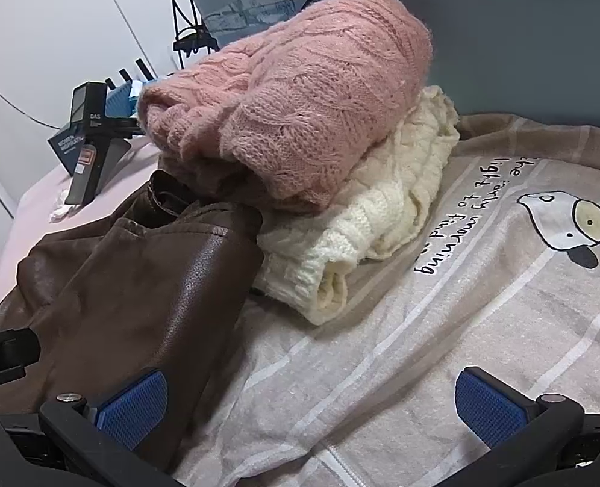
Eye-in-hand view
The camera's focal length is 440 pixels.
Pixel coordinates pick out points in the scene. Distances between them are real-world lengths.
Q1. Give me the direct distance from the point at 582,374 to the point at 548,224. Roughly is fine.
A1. 8 centimeters

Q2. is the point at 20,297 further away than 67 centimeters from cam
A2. no

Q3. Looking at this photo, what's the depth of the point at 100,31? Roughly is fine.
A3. 168 centimeters

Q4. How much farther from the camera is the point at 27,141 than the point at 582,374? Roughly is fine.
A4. 153 centimeters

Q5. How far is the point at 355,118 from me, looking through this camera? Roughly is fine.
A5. 21 centimeters

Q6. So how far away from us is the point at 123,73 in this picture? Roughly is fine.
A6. 169 centimeters

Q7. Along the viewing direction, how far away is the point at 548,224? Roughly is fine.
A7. 20 centimeters

